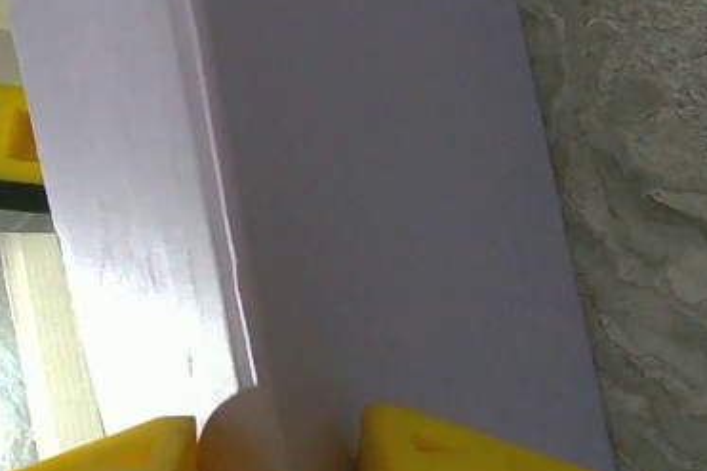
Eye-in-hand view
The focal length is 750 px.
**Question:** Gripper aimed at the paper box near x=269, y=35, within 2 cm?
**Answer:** No

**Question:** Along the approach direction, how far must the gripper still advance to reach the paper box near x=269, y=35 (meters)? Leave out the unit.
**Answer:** 0.025

